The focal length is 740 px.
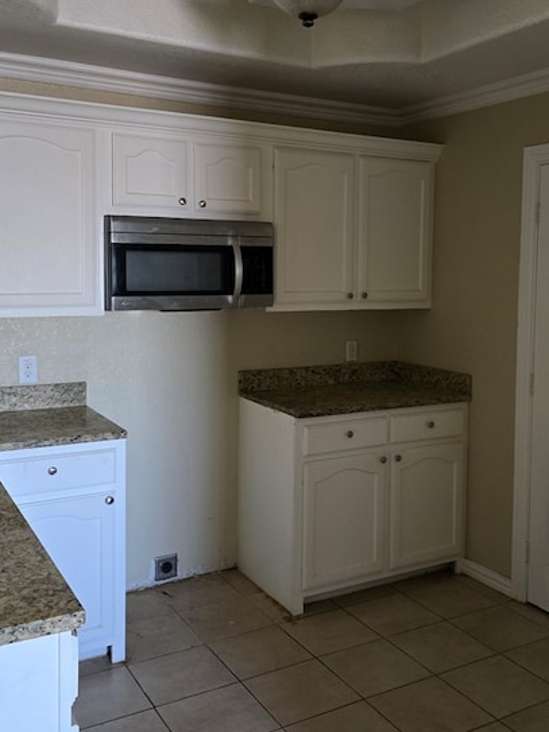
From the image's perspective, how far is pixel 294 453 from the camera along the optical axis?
10.9 ft

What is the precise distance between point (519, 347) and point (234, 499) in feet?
5.29

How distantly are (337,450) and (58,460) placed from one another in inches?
48.5

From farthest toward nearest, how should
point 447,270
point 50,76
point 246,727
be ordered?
point 447,270, point 50,76, point 246,727

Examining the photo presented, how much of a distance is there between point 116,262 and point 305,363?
127 cm

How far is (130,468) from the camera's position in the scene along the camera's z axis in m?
3.59

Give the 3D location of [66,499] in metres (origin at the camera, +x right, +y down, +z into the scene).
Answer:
(-0.77, 0.49, 2.87)

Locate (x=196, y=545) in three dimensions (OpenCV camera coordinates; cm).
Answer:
(-38, 88, 379)

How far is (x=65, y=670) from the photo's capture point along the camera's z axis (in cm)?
154

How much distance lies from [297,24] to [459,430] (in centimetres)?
208

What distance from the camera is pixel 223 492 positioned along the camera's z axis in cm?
383

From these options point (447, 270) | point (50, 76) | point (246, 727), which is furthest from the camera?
point (447, 270)

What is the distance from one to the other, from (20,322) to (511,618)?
2.54 meters

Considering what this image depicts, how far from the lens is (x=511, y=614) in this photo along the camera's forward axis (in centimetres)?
344

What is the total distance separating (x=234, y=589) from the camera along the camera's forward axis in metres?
3.68

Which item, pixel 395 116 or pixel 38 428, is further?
pixel 395 116

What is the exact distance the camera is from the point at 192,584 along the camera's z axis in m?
3.73

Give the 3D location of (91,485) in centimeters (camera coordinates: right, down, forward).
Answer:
(-69, 45, 290)

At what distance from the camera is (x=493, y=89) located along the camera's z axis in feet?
11.1

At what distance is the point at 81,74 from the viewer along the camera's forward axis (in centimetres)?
318

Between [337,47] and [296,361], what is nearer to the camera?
[337,47]

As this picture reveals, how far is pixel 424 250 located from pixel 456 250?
177 mm
